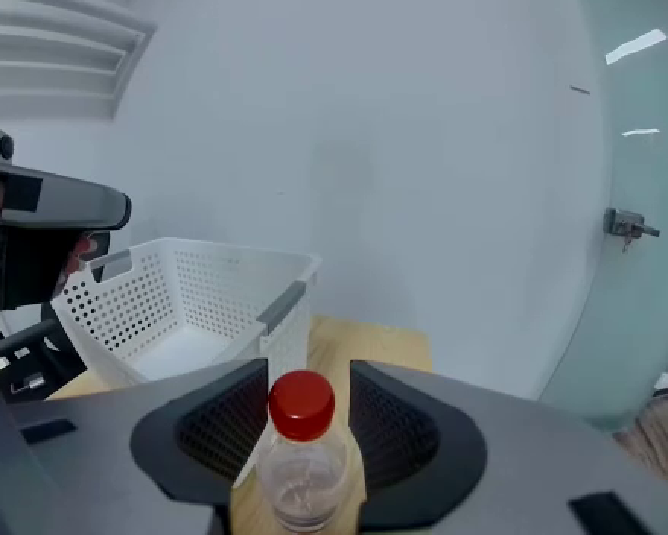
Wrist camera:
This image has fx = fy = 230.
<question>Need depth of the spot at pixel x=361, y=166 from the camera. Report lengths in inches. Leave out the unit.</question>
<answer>27.7</answer>
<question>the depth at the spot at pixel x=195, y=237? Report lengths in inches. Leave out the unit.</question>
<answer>39.4</answer>
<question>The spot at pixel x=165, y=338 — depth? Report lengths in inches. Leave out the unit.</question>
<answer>16.3</answer>
